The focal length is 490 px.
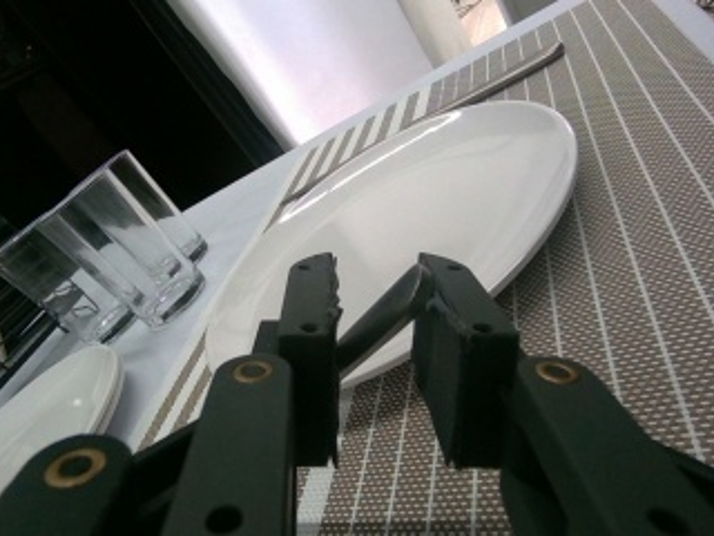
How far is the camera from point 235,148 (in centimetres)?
154.5

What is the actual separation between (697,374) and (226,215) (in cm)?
43.5

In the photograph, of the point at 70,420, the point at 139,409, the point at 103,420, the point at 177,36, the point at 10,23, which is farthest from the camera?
the point at 177,36

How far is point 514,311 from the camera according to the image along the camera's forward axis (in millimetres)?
169

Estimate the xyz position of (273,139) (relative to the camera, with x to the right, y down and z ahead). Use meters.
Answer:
(-0.358, -0.548, 2.052)

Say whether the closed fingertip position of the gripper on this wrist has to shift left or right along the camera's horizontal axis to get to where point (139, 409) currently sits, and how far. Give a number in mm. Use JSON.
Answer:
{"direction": "left", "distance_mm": 130}

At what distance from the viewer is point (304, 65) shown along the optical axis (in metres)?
1.839

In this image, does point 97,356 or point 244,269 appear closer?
point 244,269

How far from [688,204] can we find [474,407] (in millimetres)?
131

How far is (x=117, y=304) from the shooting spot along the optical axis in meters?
0.392

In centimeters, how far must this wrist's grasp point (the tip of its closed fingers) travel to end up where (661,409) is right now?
7.5

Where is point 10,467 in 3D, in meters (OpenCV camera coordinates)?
(-0.231, 0.133, 0.310)

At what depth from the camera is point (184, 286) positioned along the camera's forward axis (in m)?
0.352

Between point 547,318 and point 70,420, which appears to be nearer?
point 547,318

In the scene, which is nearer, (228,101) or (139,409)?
(139,409)

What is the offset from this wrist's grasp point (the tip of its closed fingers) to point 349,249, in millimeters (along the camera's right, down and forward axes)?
(-8, -17, 154)

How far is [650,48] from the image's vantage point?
25.3cm

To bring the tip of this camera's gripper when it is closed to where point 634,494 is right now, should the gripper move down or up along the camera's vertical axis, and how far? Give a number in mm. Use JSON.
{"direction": "down", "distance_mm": 17}

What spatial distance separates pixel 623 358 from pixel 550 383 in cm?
8.0

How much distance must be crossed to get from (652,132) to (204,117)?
4.857 feet

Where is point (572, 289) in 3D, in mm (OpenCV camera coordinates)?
(71, 7, 163)

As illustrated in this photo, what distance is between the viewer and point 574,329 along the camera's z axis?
0.493ft

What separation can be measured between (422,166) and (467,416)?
0.750 ft

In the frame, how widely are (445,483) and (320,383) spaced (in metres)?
0.076

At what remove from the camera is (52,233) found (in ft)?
0.999

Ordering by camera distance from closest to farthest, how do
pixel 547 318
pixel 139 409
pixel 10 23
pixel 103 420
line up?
pixel 547 318 → pixel 103 420 → pixel 139 409 → pixel 10 23

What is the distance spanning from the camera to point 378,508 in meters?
0.140
